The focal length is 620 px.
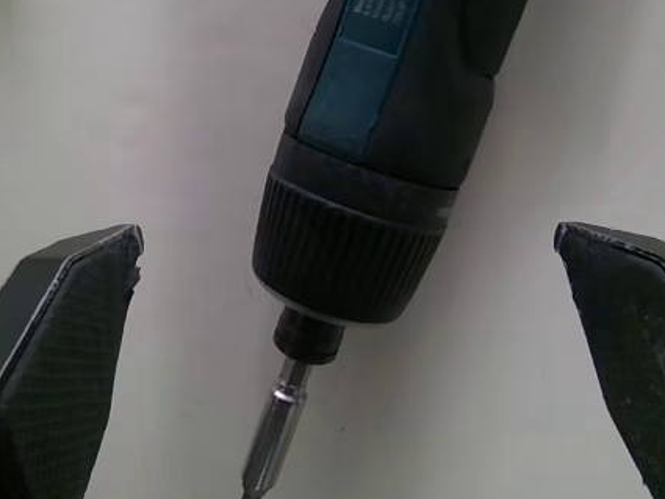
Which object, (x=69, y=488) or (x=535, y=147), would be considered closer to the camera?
(x=69, y=488)

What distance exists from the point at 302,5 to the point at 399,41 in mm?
42

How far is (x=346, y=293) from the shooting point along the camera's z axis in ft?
0.388

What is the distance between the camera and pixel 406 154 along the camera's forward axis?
0.108m

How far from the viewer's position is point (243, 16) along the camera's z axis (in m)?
0.138

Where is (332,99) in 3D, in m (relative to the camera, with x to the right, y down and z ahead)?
(0.000, -0.027, 0.109)

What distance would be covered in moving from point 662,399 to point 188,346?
118 millimetres

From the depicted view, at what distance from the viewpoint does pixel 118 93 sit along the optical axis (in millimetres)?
151

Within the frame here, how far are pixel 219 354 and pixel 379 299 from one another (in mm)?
61

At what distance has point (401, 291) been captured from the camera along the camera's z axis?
0.121 metres

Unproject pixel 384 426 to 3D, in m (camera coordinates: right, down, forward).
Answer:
(0.013, 0.044, 0.158)

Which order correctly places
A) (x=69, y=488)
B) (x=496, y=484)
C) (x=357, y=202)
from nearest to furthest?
(x=69, y=488) → (x=357, y=202) → (x=496, y=484)

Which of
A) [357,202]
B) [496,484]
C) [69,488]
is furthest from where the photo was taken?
[496,484]

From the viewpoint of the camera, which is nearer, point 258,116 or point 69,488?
point 69,488

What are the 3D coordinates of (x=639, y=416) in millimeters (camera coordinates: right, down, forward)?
(40, 22, 83)

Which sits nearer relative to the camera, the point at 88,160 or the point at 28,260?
the point at 28,260

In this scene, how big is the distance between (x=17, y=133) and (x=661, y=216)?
0.159m

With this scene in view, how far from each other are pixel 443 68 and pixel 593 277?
4.2 cm

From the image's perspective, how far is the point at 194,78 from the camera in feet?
0.477

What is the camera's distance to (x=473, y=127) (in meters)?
0.110

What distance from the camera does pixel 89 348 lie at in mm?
80

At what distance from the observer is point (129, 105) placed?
0.498 feet

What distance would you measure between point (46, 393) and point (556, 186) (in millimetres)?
106
